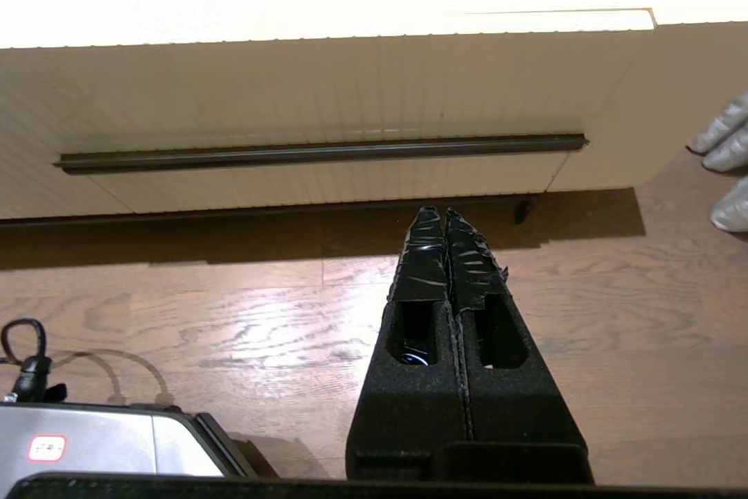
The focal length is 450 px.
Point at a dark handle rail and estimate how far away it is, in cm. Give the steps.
Position in the image: (322, 152)
Edges: (53, 165), (587, 142)
Apparent size = sqrt((587 - 53)**2 + (165 - 142)**2) = 534 px
Real size ~ 59.2 cm
Depth = focal length * real size / apparent size = 450 * 59.2 / 534 = 49.9 cm
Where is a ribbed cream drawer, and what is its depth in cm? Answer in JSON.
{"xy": [316, 104], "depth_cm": 43.2}
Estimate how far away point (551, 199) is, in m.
0.786
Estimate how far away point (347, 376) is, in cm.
67.7
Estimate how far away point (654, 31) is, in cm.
36.4
